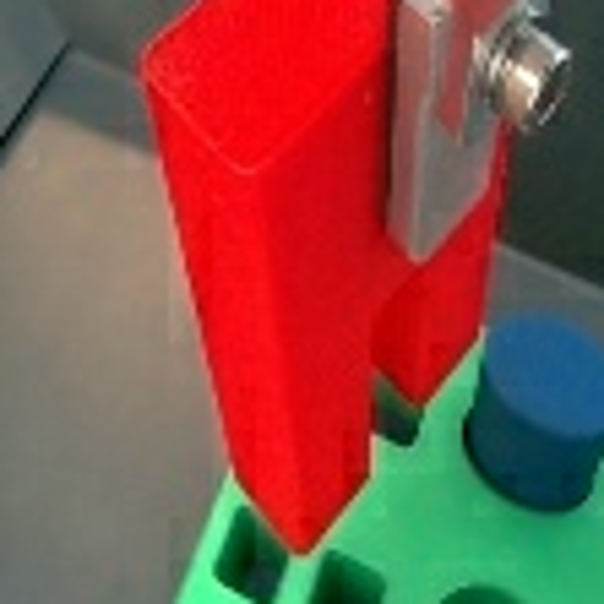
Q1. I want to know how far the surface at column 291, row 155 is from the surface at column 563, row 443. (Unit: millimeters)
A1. The vector from the surface at column 291, row 155 to the surface at column 563, row 443 has a length of 211 millimeters.

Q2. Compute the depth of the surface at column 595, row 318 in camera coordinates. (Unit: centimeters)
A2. From the lens, the surface at column 595, row 318 is about 43.4 centimeters away.

